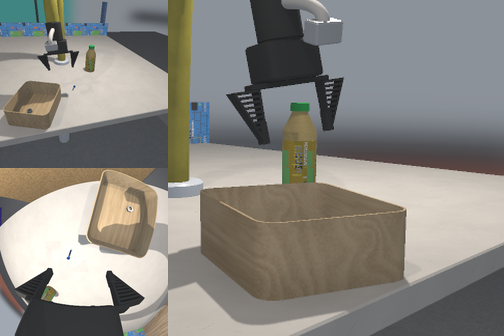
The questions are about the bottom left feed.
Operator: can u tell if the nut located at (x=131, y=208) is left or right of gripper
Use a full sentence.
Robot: The nut located at (x=131, y=208) is positioned to the gripper's right.
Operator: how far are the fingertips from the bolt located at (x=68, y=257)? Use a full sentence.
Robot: The bolt located at (x=68, y=257) is located 11.9 centimeters from the end effector's fingertips.
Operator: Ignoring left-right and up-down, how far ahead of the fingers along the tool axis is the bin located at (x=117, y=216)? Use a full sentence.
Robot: The remaining forward travel before the fingers are even with the bin located at (x=117, y=216) is 10.9 centimeters.
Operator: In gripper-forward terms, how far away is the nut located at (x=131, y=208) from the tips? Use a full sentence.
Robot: Only counting the approach direction, the nut located at (x=131, y=208) is forward of the fingertip plane by 10.4 centimeters.
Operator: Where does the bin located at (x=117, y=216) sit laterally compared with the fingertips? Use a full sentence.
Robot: I need to move sideways to line up with the bin located at (x=117, y=216), and the move is 9.5 centimeters to the right.
